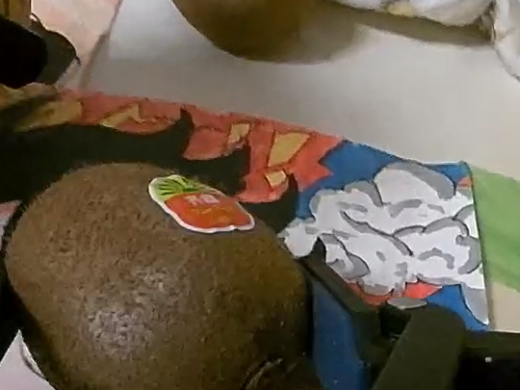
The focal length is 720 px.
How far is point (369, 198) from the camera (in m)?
0.23
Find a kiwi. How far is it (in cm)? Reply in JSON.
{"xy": [162, 326], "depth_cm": 11.0}
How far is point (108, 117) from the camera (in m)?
0.25
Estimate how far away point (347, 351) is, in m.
0.10
